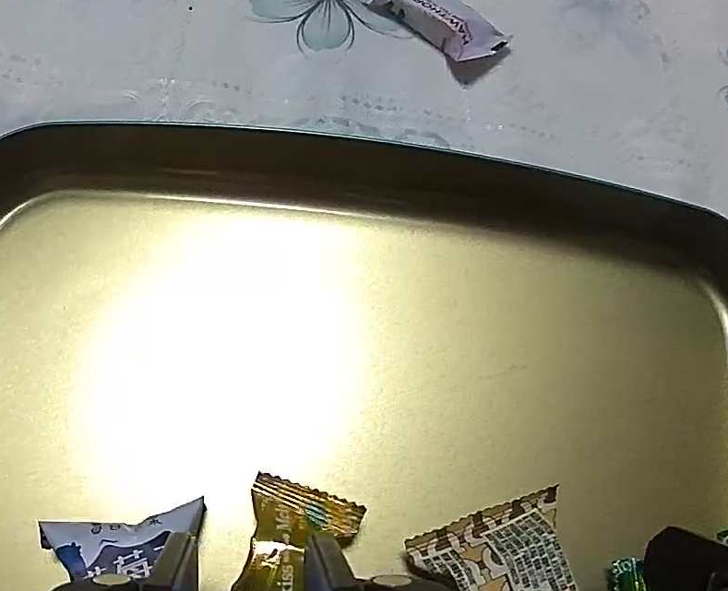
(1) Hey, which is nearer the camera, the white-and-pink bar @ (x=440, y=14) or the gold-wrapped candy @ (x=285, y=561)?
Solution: The gold-wrapped candy is closer.
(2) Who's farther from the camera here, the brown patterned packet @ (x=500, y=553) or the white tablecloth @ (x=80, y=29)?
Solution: The white tablecloth is the farther one.
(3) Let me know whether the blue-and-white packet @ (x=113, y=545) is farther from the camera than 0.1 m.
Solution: Yep.
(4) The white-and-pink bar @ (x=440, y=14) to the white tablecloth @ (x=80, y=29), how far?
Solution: The distance is about 0.16 m.
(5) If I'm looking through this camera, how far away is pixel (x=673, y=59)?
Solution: Depth: 0.33 m.
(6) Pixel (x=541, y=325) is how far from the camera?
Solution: Depth: 0.25 m.
